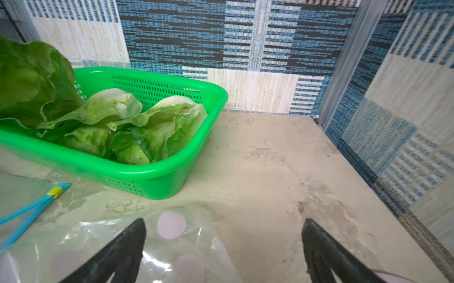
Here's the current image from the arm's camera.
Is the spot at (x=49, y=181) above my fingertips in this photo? yes
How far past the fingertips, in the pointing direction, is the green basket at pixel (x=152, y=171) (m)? roughly 0.069m
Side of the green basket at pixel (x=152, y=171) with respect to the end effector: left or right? left
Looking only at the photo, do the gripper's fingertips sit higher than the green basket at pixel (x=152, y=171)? no
